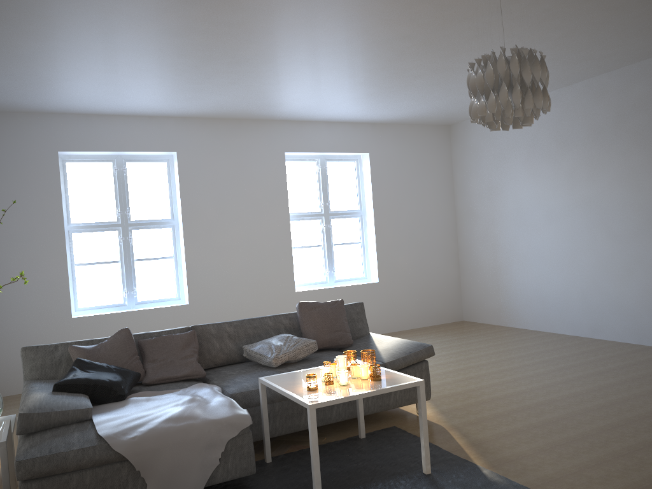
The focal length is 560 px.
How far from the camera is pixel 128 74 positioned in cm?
470

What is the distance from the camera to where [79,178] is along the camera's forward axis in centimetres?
610

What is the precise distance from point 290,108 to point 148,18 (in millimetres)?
2778

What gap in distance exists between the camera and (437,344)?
6481 millimetres

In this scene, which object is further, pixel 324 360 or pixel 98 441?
pixel 324 360

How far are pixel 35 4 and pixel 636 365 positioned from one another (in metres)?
5.26

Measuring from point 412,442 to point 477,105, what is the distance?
6.74 feet

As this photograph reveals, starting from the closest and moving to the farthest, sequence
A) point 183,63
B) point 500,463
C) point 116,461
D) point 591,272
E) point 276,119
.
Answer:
point 116,461 → point 500,463 → point 183,63 → point 591,272 → point 276,119

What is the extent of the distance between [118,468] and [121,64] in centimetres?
315

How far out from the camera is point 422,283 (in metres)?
7.79

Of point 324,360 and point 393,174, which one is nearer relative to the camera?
point 324,360

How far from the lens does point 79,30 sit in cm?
373

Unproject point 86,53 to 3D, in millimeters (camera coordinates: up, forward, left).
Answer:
(1471, 4146, 1760)

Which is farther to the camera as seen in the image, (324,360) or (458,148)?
(458,148)

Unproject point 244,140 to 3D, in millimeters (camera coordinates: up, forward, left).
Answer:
(1335, 6666, 966)

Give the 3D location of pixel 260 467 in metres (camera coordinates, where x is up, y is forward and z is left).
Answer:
(-1.23, 3.25, 0.38)

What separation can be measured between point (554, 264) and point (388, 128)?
2.75 metres

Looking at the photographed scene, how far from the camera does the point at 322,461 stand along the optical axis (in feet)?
10.7

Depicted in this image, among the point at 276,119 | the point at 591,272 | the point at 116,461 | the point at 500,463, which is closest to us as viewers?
the point at 116,461

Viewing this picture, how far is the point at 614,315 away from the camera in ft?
19.5

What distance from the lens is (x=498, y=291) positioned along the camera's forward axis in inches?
293

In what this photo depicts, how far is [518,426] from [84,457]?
2.56 meters

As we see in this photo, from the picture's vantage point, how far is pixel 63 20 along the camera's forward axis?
355 cm
